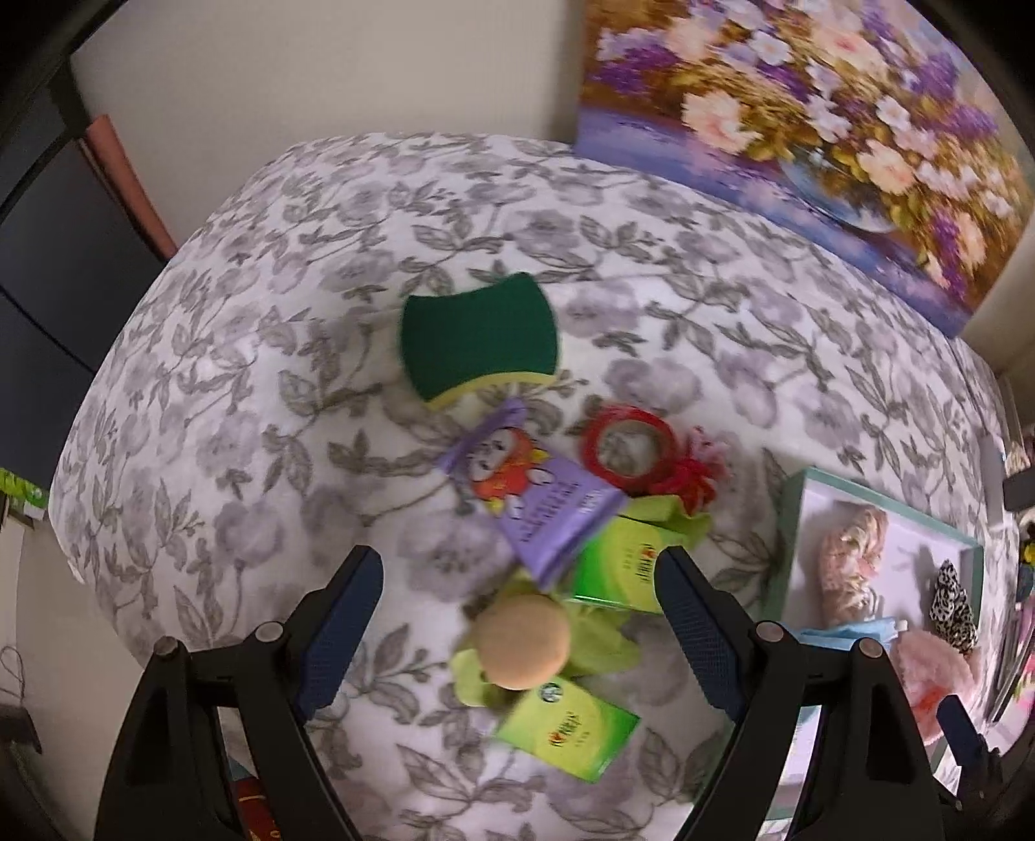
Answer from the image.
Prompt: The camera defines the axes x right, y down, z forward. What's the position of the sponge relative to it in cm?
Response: (-3.3, -6.3, 23.9)

